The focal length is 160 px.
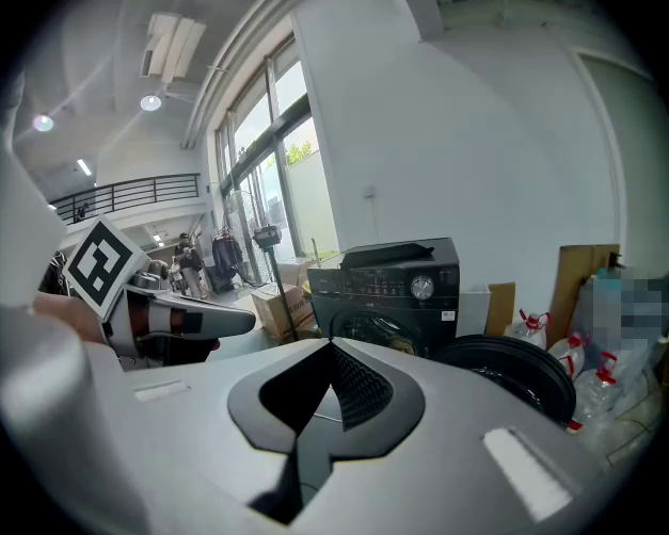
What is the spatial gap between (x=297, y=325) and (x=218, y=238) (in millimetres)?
2709

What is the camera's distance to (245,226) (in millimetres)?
3024

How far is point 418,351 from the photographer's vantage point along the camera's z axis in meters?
0.505

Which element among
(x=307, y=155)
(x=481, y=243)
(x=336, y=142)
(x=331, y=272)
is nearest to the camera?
(x=331, y=272)

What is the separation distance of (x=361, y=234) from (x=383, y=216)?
0.244m

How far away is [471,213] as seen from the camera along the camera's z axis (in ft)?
2.669

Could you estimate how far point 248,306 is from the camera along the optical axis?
242.0 centimetres

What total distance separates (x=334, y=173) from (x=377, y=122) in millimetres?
543

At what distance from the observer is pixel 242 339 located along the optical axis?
159.0cm

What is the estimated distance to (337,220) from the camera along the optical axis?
140.8cm

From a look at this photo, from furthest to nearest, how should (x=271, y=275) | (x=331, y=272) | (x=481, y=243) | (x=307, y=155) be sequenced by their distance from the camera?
(x=271, y=275)
(x=307, y=155)
(x=481, y=243)
(x=331, y=272)

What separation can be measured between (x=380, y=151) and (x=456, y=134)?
54.0 centimetres

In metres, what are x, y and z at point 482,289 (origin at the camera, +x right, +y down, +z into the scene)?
(0.933, 0.147, 0.804)

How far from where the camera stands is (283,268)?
1889 millimetres

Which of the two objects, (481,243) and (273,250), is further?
(273,250)

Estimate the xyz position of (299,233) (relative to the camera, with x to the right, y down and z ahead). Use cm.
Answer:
(-49.4, -47.0, 219.8)

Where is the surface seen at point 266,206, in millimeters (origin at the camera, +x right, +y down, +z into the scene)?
(-1158, -1033, 2502)

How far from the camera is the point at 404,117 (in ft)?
2.677

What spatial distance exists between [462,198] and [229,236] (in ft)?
12.444

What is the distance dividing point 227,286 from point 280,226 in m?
2.353

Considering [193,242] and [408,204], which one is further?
[193,242]

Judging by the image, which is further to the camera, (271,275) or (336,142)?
(271,275)

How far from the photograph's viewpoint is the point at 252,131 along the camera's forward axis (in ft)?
7.060
